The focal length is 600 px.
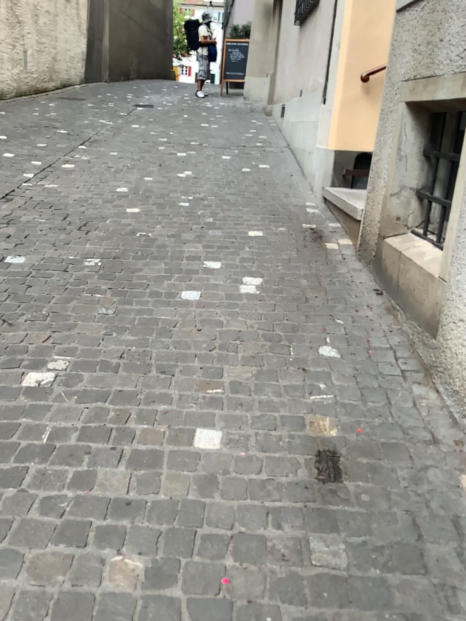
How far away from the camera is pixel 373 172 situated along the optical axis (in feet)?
11.4

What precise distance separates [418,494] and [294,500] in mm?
377

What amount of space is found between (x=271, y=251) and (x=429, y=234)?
1194 millimetres

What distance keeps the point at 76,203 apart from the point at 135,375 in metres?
2.62

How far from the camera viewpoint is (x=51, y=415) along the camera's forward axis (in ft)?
6.79

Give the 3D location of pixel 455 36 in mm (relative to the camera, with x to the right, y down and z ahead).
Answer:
(887, -1092, 2382)

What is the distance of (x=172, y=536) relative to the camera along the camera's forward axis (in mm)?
1592

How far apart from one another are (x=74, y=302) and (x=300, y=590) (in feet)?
6.18

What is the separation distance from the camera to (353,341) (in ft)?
8.79

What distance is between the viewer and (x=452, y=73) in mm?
2385

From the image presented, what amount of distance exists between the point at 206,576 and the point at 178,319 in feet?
4.85

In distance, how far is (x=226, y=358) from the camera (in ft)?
8.19

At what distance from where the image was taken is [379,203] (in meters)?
3.44

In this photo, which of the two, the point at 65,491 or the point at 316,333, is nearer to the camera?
the point at 65,491

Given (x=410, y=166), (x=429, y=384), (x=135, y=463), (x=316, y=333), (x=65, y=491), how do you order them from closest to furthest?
(x=65, y=491) < (x=135, y=463) < (x=429, y=384) < (x=316, y=333) < (x=410, y=166)

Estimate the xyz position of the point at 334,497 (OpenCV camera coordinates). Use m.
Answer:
(0.29, 0.55, 1.77)

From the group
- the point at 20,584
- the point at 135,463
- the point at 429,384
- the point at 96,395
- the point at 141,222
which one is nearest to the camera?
the point at 20,584

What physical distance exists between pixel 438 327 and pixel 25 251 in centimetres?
243

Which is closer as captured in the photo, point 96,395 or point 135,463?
point 135,463

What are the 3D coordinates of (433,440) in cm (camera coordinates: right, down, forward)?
(67, 44, 204)

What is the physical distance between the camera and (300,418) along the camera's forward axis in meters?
2.13

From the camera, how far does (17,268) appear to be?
332 cm

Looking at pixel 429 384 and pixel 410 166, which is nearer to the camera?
pixel 429 384
